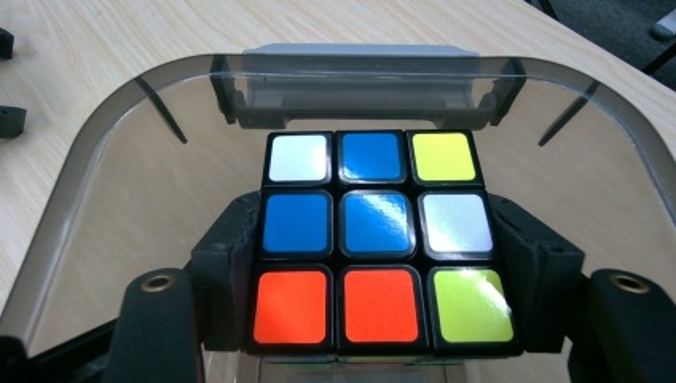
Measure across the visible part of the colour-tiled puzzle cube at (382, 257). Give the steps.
True span ≈ 5.8 cm
Edges: (382, 131), (382, 355)
Apparent span = 355 − 131 = 224 px
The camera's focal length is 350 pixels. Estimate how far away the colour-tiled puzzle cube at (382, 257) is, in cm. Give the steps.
Depth = focal length × true span / apparent span = 350 × 5.8 / 224 = 9.1 cm
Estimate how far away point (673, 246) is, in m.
0.086
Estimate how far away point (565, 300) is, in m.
0.068
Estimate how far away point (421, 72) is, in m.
0.109
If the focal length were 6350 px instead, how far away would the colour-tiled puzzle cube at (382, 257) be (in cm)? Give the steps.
Depth = focal length × true span / apparent span = 6350 × 5.8 / 224 = 164.4 cm
